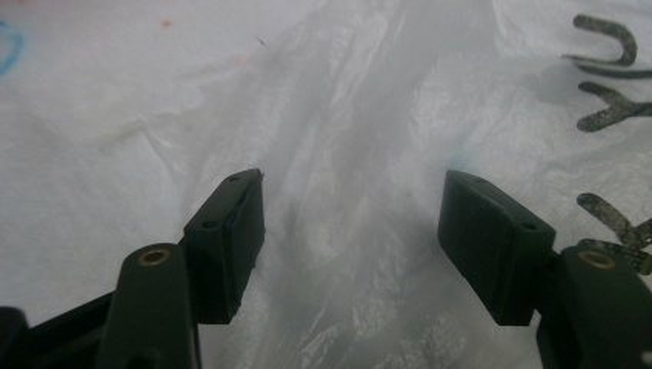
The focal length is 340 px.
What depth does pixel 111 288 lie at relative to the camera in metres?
0.099

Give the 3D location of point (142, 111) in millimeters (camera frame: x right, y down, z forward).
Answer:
(-71, -28, 130)

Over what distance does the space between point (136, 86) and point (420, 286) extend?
5.17 inches

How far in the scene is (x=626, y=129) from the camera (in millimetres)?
118

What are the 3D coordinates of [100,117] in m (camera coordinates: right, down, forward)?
(-0.087, -0.026, 0.128)

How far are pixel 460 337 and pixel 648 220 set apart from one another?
72 mm

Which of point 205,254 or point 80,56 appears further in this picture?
point 80,56

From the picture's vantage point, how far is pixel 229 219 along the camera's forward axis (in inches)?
2.82

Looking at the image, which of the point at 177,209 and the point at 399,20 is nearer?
the point at 177,209

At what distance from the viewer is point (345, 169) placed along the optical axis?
116 mm

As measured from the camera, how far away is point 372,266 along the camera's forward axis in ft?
0.336

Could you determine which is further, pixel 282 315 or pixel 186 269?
pixel 282 315

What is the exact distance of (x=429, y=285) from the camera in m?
0.099

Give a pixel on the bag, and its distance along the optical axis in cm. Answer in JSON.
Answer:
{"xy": [346, 139], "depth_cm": 12.1}

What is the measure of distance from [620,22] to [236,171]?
0.173 meters

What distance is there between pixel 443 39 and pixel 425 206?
79 mm

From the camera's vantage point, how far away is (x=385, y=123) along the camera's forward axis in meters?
0.124

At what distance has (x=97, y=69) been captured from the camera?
13.9 centimetres
